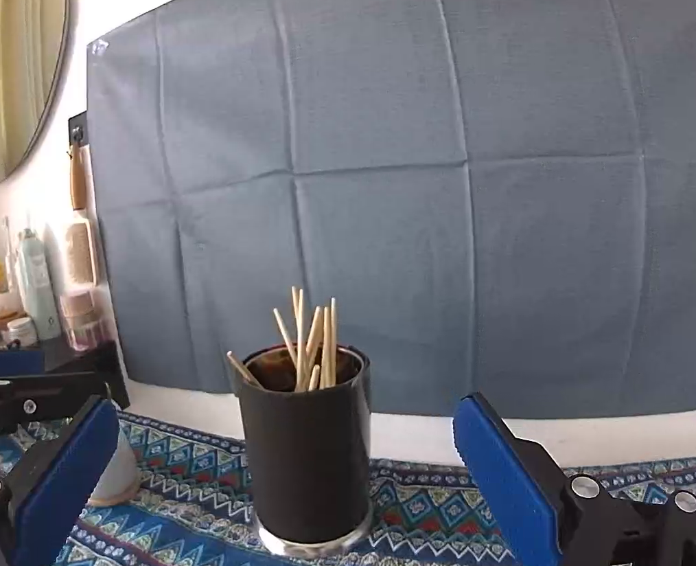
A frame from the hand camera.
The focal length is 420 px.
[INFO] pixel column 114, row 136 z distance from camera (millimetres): 577
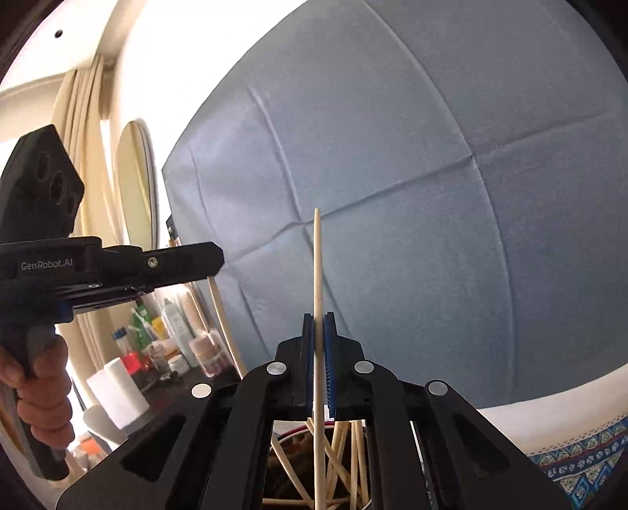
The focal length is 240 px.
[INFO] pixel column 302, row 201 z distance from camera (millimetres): 289
